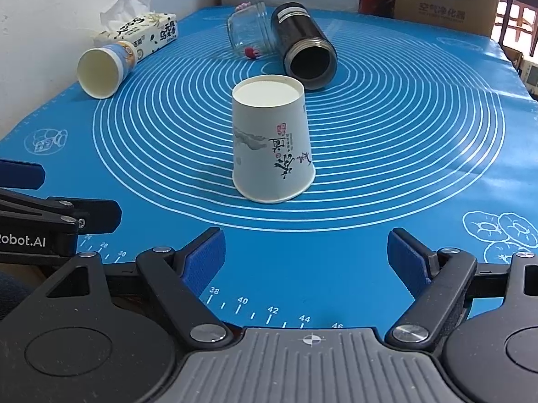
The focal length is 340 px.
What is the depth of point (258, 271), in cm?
20.9
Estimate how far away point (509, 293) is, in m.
0.066
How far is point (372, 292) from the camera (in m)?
0.197
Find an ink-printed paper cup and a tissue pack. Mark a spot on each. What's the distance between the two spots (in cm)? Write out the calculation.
Ink-printed paper cup: pixel (273, 160), depth ≈ 23.9 cm
Tissue pack: pixel (148, 32), depth ≈ 48.7 cm
Difference in the image plane ≈ 31.1 cm
Depth difference = 48.7 − 23.9 = 24.8 cm
Straight-line distance = √(difference in the image plane² + depth difference²) = √(31.1² + 24.8²) = 39.8 cm
